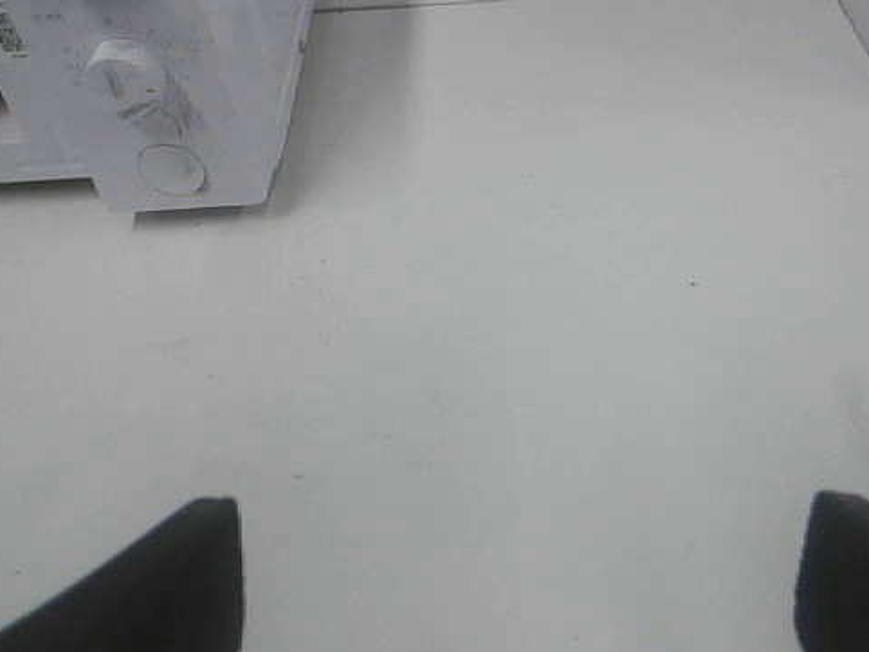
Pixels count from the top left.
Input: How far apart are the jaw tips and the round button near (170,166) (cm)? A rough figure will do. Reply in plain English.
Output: The gap from the gripper tips to the round button near (170,166) is around 45 cm.
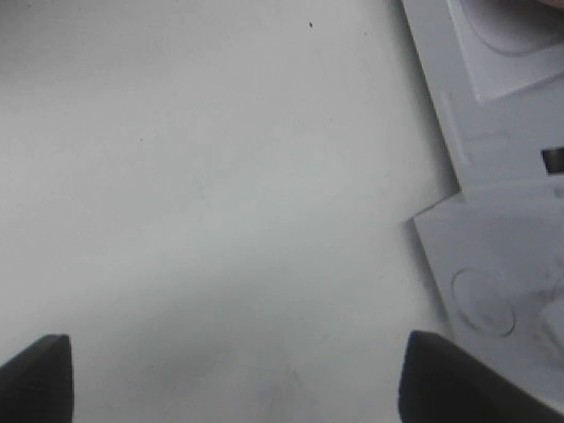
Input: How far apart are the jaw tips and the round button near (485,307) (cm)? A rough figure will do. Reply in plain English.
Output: The gap from the gripper tips to the round button near (485,307) is around 17 cm.
